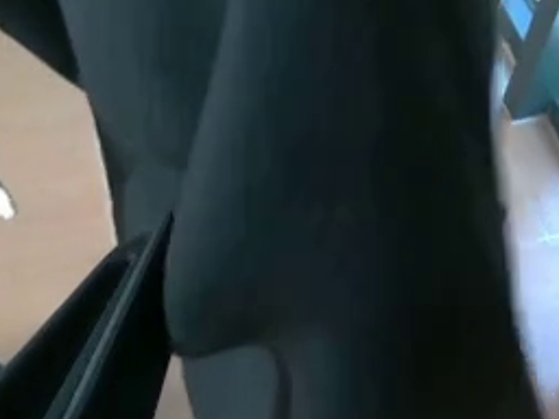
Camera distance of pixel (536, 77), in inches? 55.5 in
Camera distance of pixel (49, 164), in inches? 57.0 in
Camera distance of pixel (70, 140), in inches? 58.5 in
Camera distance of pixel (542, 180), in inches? 56.0 in
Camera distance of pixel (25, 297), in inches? 50.3 in
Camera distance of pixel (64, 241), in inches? 53.0 in
